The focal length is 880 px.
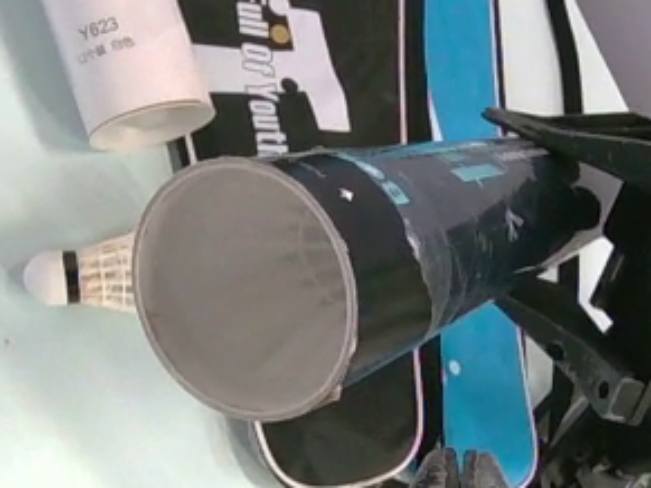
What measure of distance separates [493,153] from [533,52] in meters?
0.45

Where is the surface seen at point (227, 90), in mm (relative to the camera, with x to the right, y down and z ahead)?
(-55, -88, 543)

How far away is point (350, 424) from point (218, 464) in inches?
3.10

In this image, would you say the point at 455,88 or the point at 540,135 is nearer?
the point at 540,135

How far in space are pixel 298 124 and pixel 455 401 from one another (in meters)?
0.20

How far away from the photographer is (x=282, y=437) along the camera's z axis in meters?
0.49

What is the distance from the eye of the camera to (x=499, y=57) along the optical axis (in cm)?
69.9

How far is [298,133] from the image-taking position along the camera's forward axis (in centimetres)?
55.1

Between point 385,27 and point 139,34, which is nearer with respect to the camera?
point 139,34

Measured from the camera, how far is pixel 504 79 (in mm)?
695

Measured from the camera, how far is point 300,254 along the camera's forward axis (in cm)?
22.1

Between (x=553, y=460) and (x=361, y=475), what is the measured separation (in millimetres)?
190

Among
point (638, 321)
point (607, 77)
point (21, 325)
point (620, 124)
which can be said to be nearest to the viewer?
point (638, 321)

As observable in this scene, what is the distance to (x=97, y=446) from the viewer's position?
458mm

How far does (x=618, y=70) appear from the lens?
2.849 ft

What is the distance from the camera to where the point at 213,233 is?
0.752 feet

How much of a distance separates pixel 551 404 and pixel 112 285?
352mm

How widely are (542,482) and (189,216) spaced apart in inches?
18.21

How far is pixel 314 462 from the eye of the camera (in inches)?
19.60

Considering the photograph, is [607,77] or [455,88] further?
[607,77]

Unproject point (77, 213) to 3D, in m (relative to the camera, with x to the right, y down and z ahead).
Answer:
(-0.128, -0.014, 0.490)

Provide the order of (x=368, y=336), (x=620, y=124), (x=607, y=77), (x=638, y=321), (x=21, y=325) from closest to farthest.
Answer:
(x=368, y=336), (x=638, y=321), (x=620, y=124), (x=21, y=325), (x=607, y=77)

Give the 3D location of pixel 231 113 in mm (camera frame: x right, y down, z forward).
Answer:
(-52, -74, 538)
